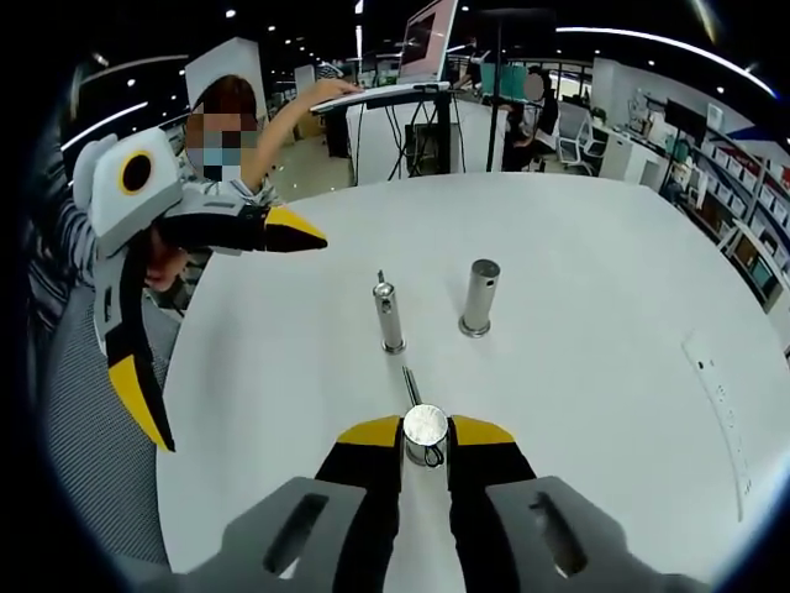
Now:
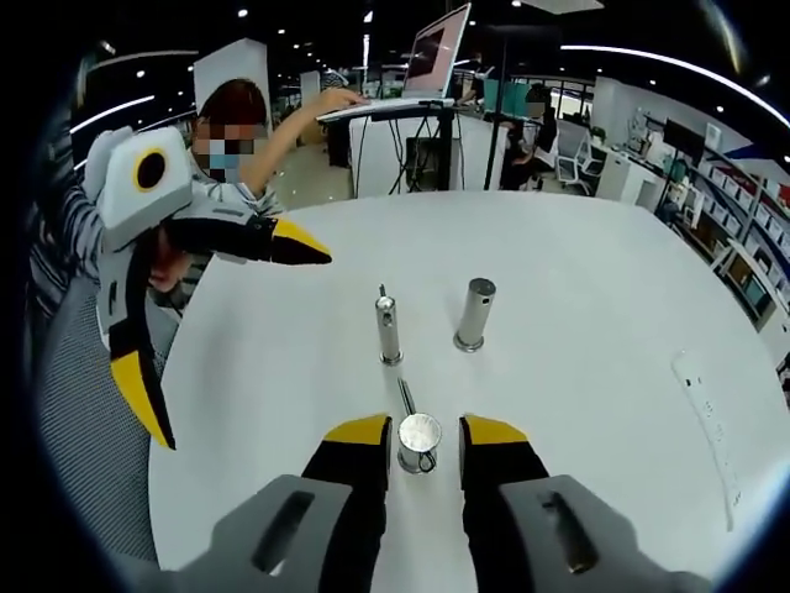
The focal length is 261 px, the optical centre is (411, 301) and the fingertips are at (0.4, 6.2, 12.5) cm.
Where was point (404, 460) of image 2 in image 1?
[411, 453]
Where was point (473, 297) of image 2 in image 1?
[477, 280]
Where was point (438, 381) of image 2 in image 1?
[443, 368]
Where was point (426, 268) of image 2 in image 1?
[427, 252]
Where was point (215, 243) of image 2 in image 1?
[209, 238]
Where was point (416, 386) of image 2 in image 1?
[421, 374]
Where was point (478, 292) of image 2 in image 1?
[481, 274]
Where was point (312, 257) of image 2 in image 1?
[308, 243]
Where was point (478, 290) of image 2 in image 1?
[481, 273]
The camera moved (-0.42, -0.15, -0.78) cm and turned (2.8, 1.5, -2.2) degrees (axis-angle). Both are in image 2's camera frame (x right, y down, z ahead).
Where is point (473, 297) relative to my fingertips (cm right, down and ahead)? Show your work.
In image 1: (477, 280)
Lens distortion: small
With the camera's turn undone = (477, 280) rotated by (-2.8, -1.5, 2.2) degrees = (470, 295)
Disparity in x = 470 - 473 = -3 px, too small to triangulate
Estimated depth: about 18.2 cm
Right of the camera: about 4.5 cm
Down from the camera: about -0.3 cm
From the fingertips = (right, down, depth) - fingertips = (4.5, -0.3, 18.2) - (0.4, 6.2, 12.5) = (4.1, -6.5, 5.7) cm
Would closing now pinch that exact spot? no
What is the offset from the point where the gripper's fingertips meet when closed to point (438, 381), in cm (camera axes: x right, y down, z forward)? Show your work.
In image 1: (443, 368)
Lens distortion: small
With the camera's turn undone = (443, 368) rotated by (-2.8, -1.5, 2.2) degrees = (434, 383)
Disparity in x = 434 - 438 = -4 px, too small to triangulate
Estimated depth: about 20.0 cm
Right of the camera: about 2.2 cm
Down from the camera: about 6.3 cm
From the fingertips = (right, down, depth) - fingertips = (2.2, 6.3, 20.0) - (0.4, 6.2, 12.5) = (1.8, 0.1, 7.5) cm
Would closing now pinch that exact spot? no
